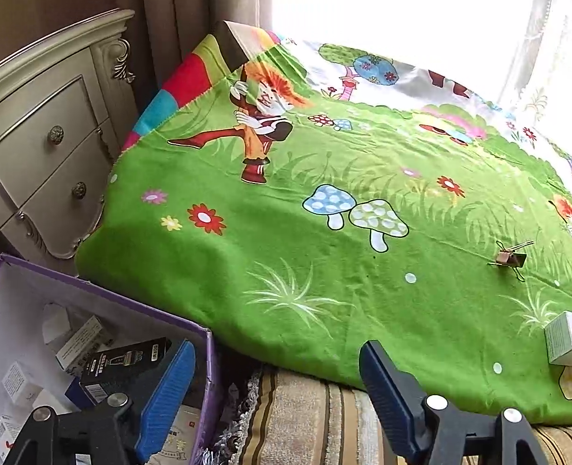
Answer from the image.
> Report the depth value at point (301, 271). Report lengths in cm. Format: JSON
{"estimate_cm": 21.9}
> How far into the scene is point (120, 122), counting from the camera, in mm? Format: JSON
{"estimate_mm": 447}
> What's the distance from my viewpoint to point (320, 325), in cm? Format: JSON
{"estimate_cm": 18.8}
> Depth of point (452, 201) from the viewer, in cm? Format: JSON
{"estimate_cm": 29.4}
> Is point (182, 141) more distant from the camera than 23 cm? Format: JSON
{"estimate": true}
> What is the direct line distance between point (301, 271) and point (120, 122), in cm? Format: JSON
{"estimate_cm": 46.1}
